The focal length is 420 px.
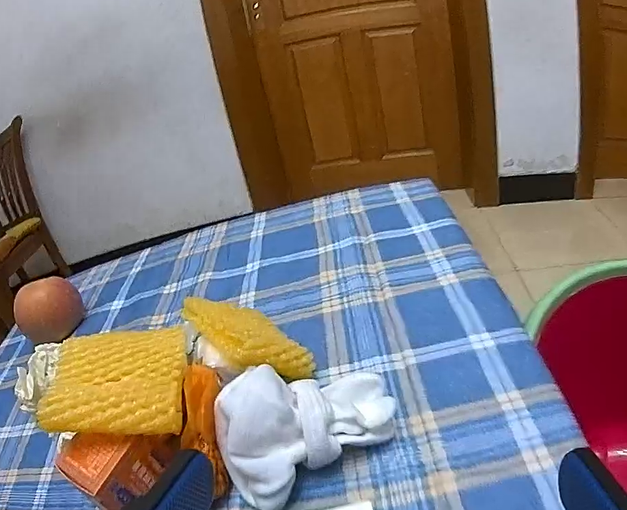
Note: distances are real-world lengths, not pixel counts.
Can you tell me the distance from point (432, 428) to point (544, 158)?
5.266 feet

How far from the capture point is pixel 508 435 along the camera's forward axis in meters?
0.17

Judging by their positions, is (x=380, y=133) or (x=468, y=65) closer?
(x=468, y=65)

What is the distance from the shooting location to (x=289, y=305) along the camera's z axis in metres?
0.31

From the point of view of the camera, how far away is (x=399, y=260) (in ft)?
1.06

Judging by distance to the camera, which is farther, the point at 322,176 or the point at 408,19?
the point at 322,176

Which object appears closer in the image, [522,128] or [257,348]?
[257,348]

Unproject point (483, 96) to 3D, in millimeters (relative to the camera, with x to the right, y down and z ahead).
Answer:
(586, -604, 1375)

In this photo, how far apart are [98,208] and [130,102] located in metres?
0.51

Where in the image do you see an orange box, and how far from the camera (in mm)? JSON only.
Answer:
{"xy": [110, 466], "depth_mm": 163}

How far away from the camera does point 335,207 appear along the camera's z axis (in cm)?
44.2

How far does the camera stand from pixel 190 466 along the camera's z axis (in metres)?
0.10

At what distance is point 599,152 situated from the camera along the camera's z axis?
158.4cm

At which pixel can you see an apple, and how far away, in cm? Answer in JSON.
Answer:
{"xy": [49, 310], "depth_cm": 34.9}

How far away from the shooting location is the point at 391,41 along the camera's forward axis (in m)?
1.52

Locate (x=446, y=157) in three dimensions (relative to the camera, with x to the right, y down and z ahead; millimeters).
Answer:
(557, -437, 1729)

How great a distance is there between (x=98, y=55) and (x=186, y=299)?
1620mm

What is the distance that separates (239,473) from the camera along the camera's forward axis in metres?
0.17

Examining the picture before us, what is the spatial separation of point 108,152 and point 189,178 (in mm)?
393
